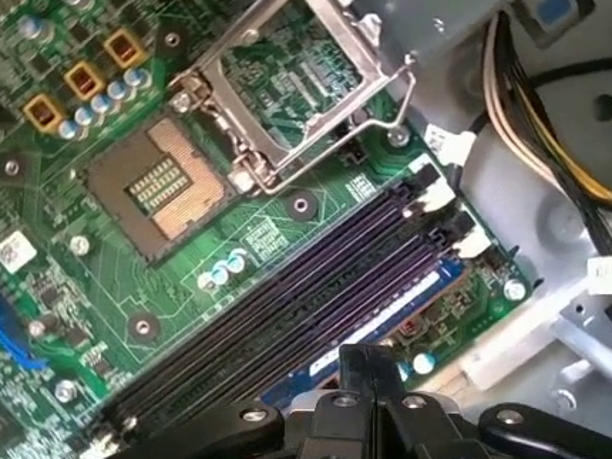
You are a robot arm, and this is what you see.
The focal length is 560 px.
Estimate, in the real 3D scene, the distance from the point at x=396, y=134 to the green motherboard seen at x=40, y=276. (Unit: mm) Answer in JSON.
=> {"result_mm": 141}
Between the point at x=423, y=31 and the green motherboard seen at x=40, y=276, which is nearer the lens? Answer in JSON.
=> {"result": "point at x=423, y=31"}
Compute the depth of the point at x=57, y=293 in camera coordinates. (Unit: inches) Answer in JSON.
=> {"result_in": 8.4}
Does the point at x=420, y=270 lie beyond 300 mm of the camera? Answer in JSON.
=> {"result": false}
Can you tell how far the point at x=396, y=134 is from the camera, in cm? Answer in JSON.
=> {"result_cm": 20.0}
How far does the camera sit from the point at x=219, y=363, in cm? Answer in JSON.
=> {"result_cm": 21.0}
